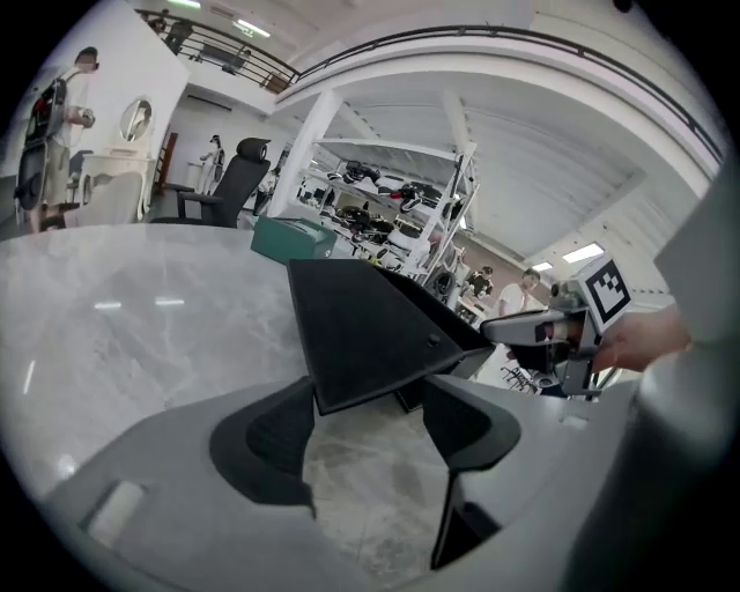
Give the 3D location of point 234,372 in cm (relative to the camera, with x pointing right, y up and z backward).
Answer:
(-12.2, -7.3, -12.8)

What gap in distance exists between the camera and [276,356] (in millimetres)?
168

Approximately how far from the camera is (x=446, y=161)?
1.027 m

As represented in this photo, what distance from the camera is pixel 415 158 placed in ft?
4.096

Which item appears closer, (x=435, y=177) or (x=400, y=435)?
(x=400, y=435)

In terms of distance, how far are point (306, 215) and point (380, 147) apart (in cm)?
92.7

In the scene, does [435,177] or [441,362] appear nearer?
[441,362]

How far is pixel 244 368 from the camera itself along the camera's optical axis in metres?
0.138

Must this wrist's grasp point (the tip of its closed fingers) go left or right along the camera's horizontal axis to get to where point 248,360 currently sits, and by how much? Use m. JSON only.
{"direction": "left", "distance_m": 0.127}

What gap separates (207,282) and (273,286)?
0.105 metres

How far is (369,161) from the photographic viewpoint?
6.101ft

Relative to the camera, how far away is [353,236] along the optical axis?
142.1 centimetres

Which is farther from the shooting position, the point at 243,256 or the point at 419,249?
the point at 419,249

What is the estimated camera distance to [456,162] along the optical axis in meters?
0.940

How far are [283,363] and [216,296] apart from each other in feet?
0.441

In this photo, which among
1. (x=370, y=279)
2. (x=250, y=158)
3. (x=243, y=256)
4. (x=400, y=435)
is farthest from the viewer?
(x=250, y=158)

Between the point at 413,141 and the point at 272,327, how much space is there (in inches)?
150.51

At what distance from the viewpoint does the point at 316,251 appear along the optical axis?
37.3 cm

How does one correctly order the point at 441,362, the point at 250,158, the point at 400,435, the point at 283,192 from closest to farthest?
the point at 441,362 < the point at 400,435 < the point at 250,158 < the point at 283,192

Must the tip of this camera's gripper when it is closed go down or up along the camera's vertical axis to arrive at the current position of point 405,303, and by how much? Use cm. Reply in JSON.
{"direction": "up", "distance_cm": 4.2}

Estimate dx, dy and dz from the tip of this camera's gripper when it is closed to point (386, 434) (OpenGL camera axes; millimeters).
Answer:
(9, -81, -30)

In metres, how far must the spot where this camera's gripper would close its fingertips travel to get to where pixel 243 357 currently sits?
0.137

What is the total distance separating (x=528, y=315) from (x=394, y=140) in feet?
13.456

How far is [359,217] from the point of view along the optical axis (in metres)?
1.452

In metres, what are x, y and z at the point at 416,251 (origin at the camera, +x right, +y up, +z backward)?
(0.331, 0.288, -1.160)

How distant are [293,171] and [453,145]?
8.074 feet

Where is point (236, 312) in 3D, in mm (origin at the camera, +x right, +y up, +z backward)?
(-165, -24, -188)
